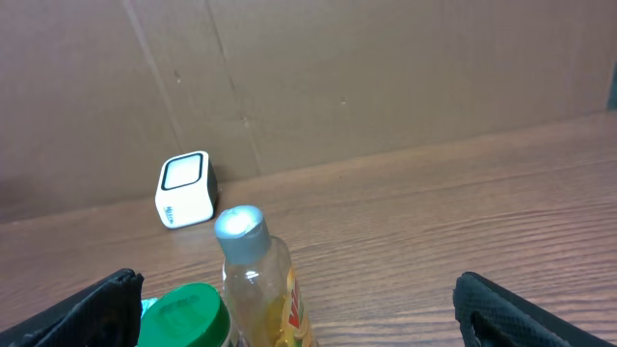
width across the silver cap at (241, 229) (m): 0.028
